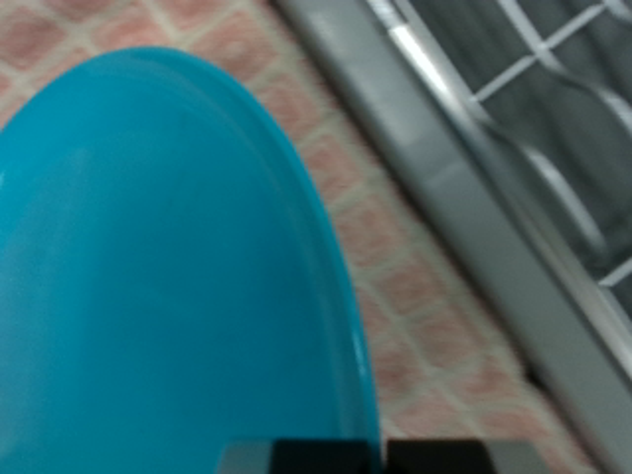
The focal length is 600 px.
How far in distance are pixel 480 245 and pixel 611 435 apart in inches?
2.75

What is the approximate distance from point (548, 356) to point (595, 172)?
11.1cm

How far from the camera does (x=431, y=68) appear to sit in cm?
16.2

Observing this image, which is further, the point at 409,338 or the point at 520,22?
the point at 520,22

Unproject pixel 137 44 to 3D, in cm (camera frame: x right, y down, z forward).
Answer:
(-5.6, -5.7, 18.0)

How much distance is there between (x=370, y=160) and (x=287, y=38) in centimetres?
4.3

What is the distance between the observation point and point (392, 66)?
162mm

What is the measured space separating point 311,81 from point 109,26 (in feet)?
0.20

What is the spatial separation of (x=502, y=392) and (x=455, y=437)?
24 millimetres

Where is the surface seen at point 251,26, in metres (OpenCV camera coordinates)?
(-0.021, -0.060, 0.174)

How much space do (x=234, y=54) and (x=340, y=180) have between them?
4.8cm

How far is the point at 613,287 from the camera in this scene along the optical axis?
256 millimetres

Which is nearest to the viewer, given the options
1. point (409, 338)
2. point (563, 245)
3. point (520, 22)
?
point (563, 245)

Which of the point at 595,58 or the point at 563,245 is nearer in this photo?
the point at 563,245

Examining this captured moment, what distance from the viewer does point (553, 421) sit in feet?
0.67

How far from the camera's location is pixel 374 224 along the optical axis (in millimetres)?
185

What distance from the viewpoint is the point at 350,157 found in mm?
181

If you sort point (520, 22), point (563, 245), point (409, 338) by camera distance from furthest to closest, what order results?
point (520, 22), point (409, 338), point (563, 245)

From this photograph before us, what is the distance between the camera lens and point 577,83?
24.6 cm

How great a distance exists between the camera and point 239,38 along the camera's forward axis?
175 millimetres

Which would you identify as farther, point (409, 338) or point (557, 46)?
point (557, 46)

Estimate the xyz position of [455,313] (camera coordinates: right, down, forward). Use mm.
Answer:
(41, 24, 191)

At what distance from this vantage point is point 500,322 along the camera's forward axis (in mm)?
190
